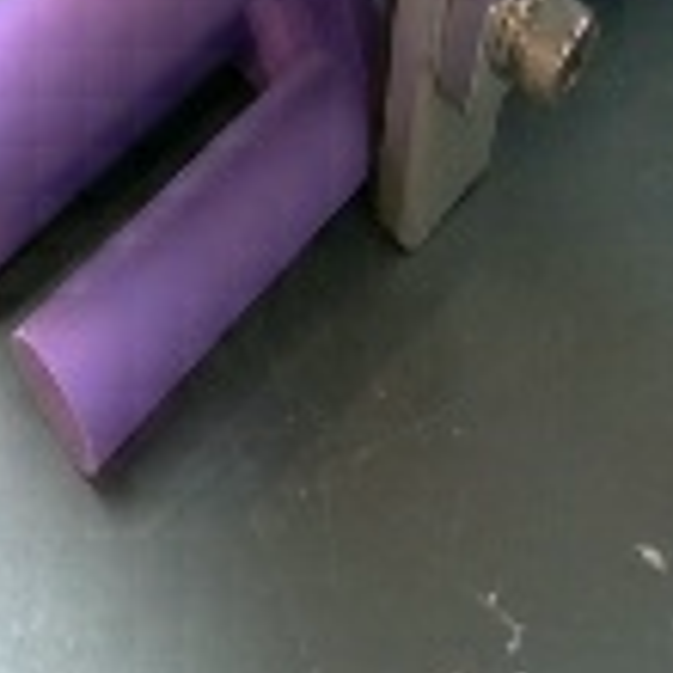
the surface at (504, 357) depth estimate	13.2 cm
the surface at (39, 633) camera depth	10.8 cm
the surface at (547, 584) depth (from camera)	11.8 cm
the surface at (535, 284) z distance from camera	13.8 cm
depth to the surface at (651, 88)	15.8 cm
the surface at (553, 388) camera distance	13.0 cm
